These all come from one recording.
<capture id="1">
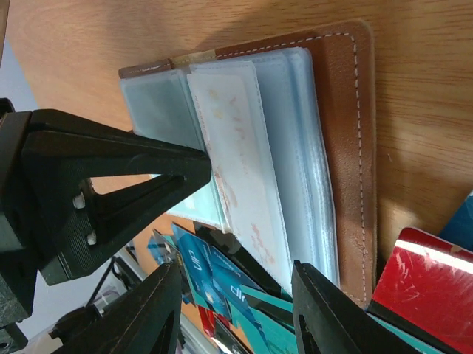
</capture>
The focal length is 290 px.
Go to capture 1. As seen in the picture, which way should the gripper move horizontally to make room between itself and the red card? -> Left.
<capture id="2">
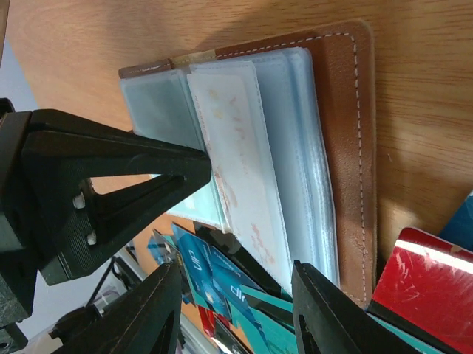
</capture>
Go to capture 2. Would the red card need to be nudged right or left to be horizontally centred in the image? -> Left.
